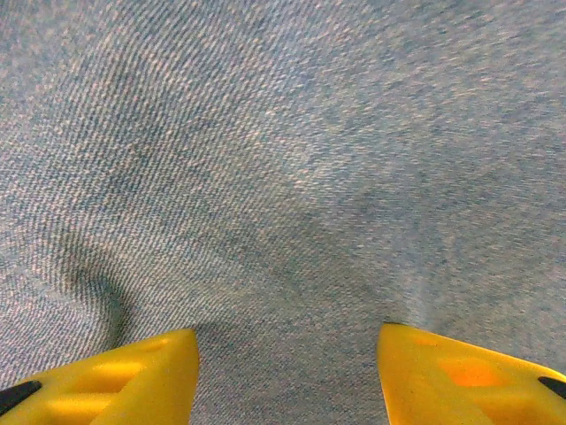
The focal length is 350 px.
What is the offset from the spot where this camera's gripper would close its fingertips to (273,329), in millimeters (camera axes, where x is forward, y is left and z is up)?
(9, 4, 1)

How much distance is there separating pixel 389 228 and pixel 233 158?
44 millimetres

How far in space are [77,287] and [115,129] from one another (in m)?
0.044

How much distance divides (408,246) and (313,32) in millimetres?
58

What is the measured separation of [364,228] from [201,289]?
0.161 ft

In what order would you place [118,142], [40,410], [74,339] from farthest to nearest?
[74,339]
[118,142]
[40,410]

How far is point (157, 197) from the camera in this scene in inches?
3.43

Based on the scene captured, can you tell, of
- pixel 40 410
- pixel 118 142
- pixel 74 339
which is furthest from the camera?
pixel 74 339

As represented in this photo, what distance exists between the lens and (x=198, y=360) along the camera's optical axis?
0.095 metres

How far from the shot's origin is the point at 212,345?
105mm

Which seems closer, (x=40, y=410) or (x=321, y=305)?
(x=40, y=410)

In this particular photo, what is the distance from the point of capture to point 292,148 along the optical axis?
84mm

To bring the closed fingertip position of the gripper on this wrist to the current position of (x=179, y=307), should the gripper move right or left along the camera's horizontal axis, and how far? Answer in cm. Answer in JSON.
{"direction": "left", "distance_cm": 3.1}

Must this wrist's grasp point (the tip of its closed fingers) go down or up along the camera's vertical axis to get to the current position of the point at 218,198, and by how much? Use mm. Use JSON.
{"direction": "up", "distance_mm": 39}

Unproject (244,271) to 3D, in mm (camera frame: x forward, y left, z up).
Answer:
(96, 11, -16)

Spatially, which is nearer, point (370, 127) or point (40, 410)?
point (40, 410)

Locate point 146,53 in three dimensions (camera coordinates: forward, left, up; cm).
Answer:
(7.4, 3.0, 3.5)

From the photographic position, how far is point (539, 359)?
0.101 meters

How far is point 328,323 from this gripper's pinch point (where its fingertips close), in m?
0.014

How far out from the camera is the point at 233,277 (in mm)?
97

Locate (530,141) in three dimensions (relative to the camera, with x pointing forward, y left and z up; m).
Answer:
(0.081, -0.058, 0.017)

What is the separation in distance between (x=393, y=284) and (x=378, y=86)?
0.052 metres

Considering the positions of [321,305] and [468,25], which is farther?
[321,305]

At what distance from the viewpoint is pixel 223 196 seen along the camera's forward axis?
8.8 cm

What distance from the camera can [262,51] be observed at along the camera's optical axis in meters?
0.076

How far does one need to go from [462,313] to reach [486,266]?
0.016m

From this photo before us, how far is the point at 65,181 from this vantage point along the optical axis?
83 millimetres
